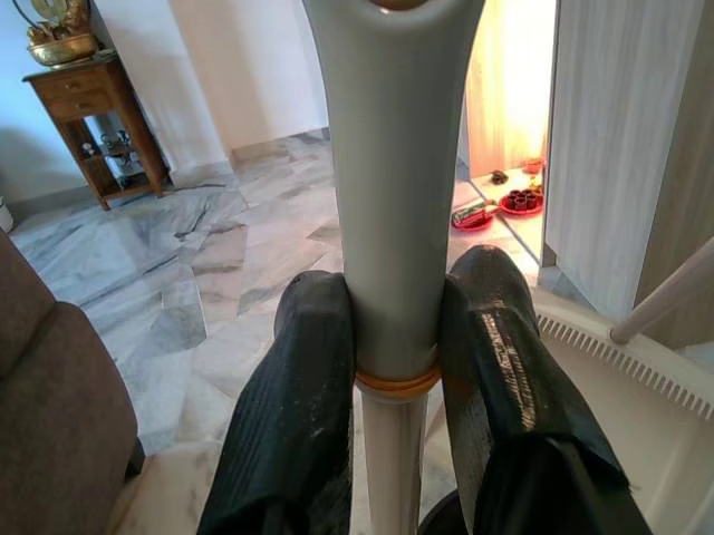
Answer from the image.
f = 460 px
Q1. Distance of the broom handle seen at <394, 167> from the lens?
A1. 72 mm

Q2. What depth does the camera see the spot at pixel <557, 332> at?
A2. 415 mm

Q3. Could you work out the distance between the spot at pixel <508, 231> and the broom handle seen at <394, 167>?
A3. 1472 mm

